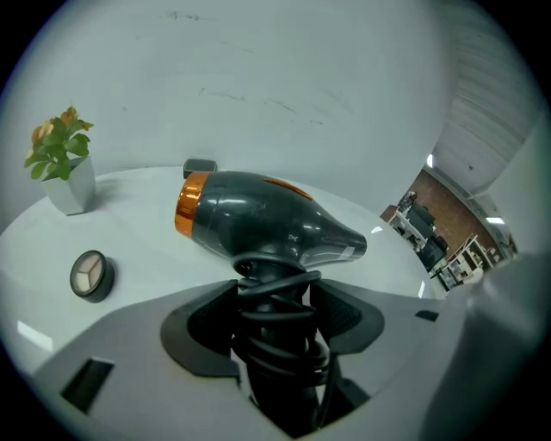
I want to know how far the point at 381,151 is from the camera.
About 40.0 centimetres.
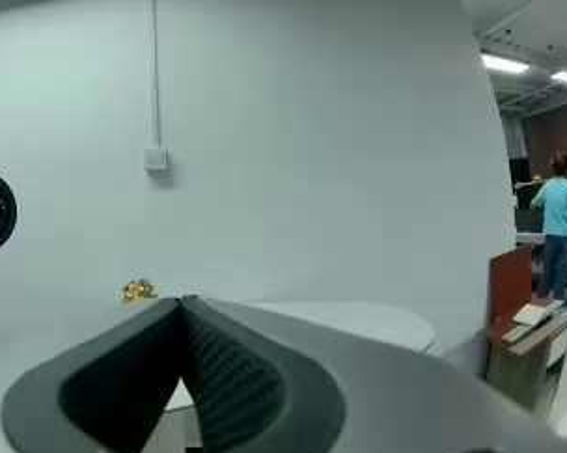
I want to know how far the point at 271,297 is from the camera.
About 100.1 centimetres.
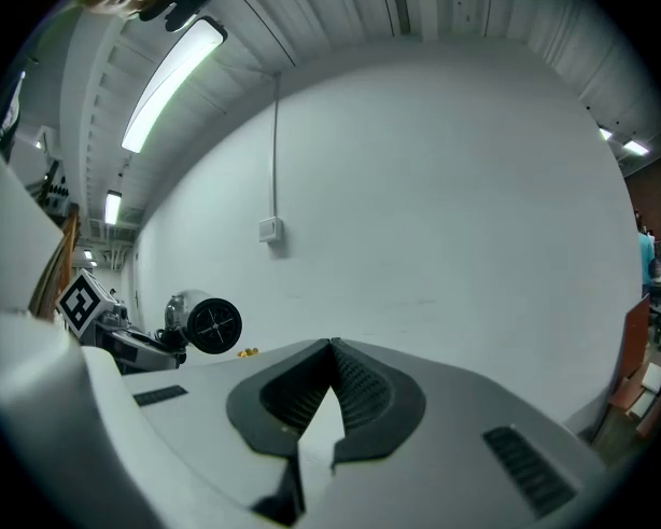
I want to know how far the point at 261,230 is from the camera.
About 49.0 centimetres.
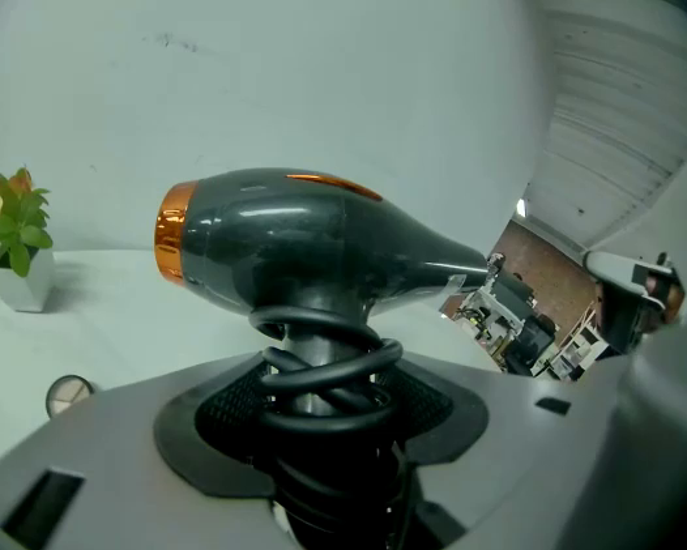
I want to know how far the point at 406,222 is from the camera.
About 10.6 centimetres.
